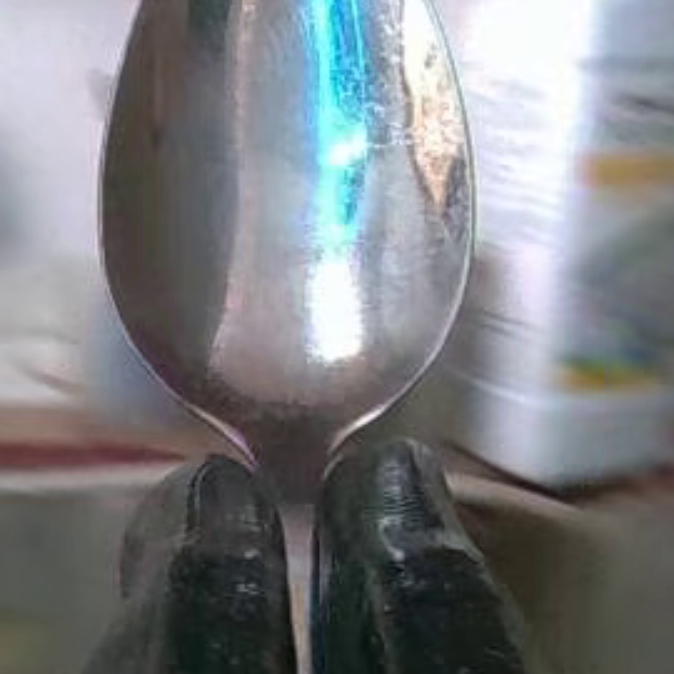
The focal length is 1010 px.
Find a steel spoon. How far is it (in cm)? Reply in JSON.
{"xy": [285, 166], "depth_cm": 11.6}
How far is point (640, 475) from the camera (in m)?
0.42
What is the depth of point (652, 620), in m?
0.38
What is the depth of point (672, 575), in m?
0.38
